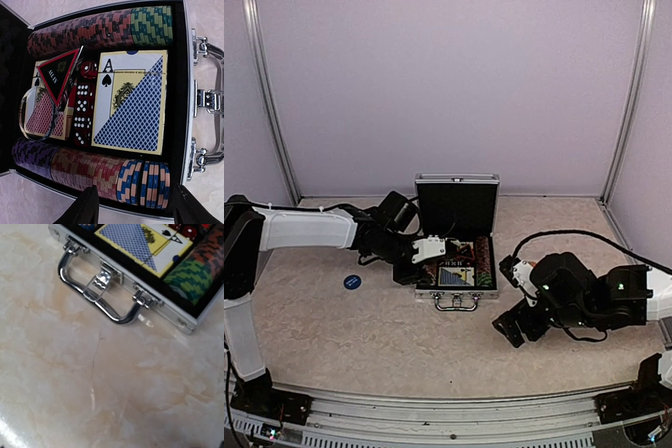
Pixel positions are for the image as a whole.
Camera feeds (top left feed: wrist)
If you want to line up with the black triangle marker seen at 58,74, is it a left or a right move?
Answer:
left
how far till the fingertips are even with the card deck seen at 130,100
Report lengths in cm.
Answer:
6.7 centimetres
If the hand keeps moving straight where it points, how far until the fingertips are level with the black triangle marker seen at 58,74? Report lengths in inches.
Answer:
3.6 inches
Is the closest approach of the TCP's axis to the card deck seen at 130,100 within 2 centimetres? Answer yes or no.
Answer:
no
